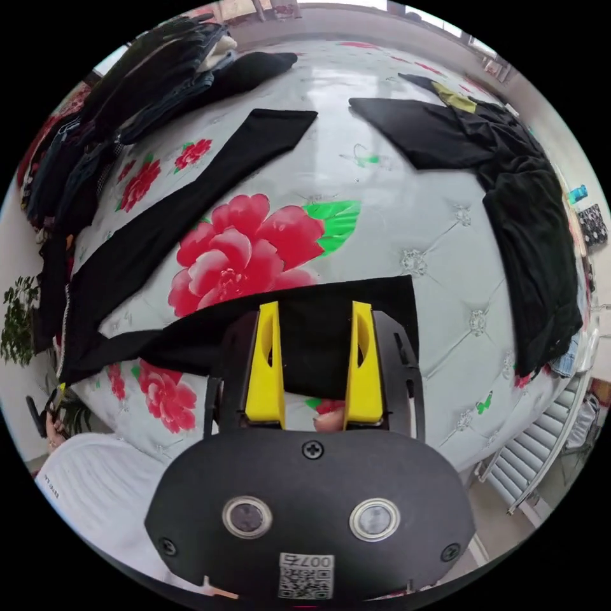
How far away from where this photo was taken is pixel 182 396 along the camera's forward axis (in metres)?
0.219

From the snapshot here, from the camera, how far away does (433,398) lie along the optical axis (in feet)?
0.611

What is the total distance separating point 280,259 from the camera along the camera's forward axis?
8.18 inches

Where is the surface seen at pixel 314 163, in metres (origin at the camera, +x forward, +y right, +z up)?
(0.207, 0.014, 0.211)

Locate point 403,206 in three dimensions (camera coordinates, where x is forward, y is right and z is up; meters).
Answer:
(0.194, 0.131, 0.139)

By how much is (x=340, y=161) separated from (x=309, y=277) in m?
0.183

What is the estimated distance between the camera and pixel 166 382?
223mm

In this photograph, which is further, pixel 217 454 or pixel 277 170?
pixel 277 170

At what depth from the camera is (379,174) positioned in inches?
7.77

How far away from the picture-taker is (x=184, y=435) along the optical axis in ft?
0.712

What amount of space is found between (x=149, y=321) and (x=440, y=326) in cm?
43.1

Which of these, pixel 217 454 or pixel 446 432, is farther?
pixel 446 432

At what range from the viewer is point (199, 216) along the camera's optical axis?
22.4cm

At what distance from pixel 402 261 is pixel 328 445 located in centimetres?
21.2

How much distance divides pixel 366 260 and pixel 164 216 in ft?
1.113

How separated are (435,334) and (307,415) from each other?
0.190 m

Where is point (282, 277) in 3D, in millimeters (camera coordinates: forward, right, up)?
(207, -27, 39)

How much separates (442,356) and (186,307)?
0.353 metres

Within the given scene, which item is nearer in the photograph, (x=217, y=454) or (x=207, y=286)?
(x=217, y=454)

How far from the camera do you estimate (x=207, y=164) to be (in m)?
0.228
